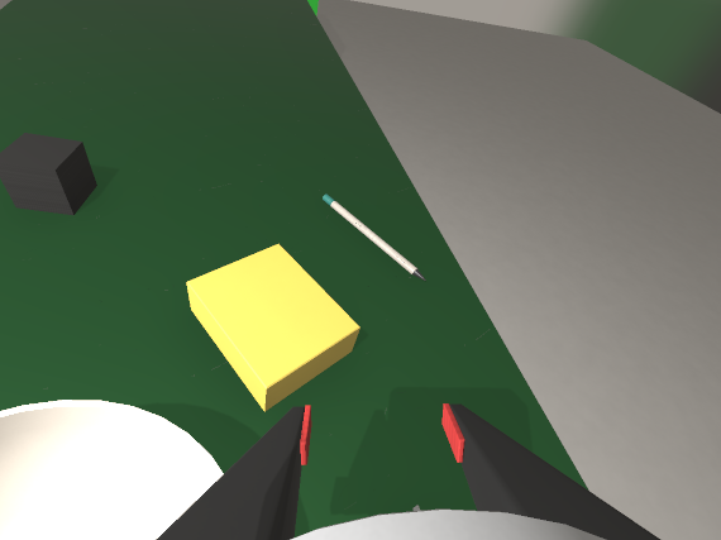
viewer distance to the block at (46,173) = 29.6 cm
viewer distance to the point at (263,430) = 23.8 cm
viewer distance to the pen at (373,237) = 38.2 cm
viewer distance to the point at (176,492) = 18.2 cm
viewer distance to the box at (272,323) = 25.5 cm
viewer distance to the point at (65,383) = 23.1 cm
